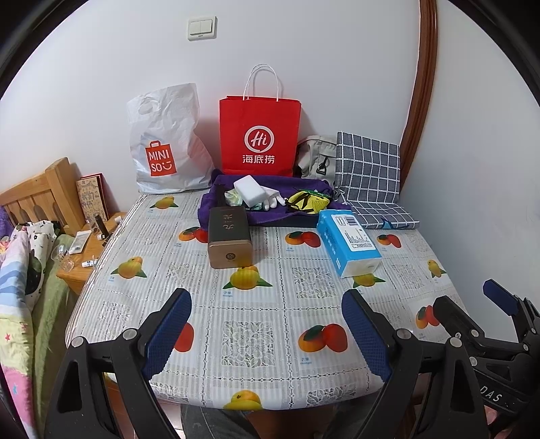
> Determine whether the gold-ended dark box at (x=230, y=236) or the grey bag at (x=316, y=157) is closer to the camera.
gold-ended dark box
> Can you tell how far the white plastic bag at (x=165, y=142) is from the camera? (in cm)
45
> Need the closer of pixel (x=346, y=397) and the blue tissue pack at (x=348, y=241) to the camera.
pixel (x=346, y=397)
